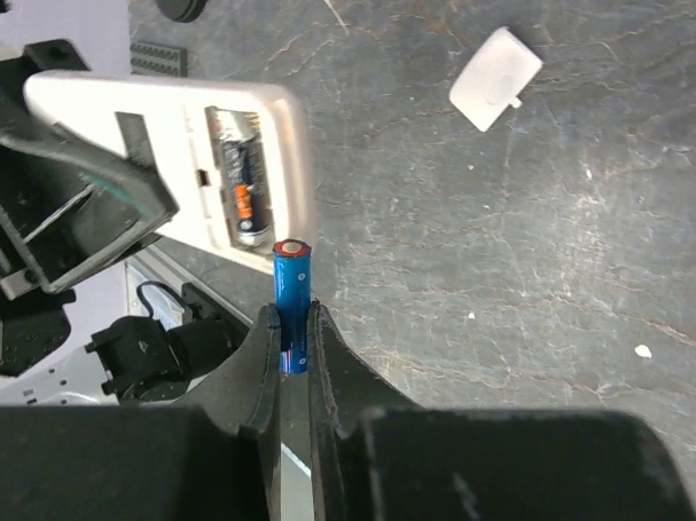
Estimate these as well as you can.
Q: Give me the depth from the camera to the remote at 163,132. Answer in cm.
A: approx. 14.4cm
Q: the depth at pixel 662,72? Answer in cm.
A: approx. 23.7cm
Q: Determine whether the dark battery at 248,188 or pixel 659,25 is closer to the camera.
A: the dark battery at 248,188
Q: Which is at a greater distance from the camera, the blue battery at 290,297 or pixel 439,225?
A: pixel 439,225
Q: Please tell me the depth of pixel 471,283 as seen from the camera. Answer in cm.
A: approx. 33.1cm
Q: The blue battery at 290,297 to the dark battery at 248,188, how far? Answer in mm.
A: approx. 35mm
